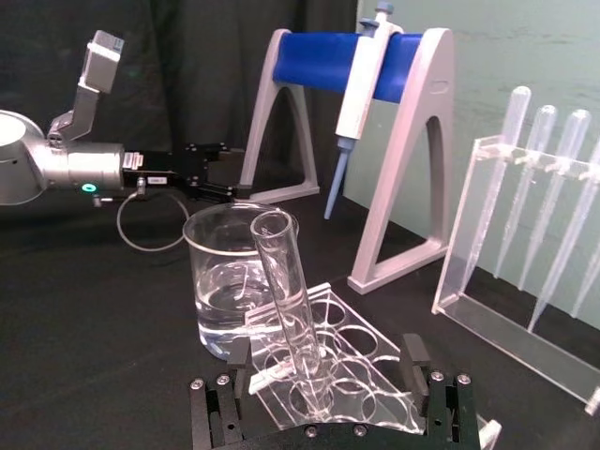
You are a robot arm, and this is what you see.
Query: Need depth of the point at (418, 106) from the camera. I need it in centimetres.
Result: 35.6
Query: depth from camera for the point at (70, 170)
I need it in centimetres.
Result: 40.0
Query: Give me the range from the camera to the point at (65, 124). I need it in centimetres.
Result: 37.4
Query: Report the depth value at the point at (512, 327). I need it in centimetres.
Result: 37.3
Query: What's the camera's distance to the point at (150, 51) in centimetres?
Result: 76.4
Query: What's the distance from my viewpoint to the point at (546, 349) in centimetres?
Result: 34.7
